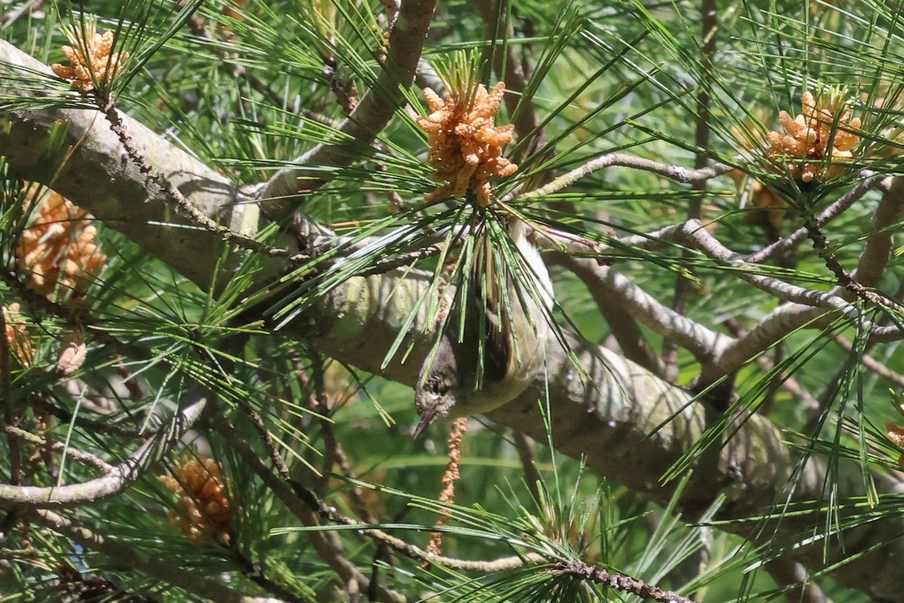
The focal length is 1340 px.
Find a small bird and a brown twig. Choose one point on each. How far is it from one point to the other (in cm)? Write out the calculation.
Small bird: pixel (497, 331), depth ≈ 64.5 cm
Brown twig: pixel (177, 193), depth ≈ 61.8 cm
Offset in the image plane ≈ 16.2 cm
Depth offset = 64.5 − 61.8 = 2.7 cm
Distance = √(offset in the image plane² + depth offset²) = √(16.2² + 2.7²) = 16.4 cm
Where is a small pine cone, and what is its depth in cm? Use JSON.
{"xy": [466, 144], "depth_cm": 56.0}
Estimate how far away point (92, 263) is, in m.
0.792
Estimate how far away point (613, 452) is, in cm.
85.4
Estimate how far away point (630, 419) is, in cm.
84.5
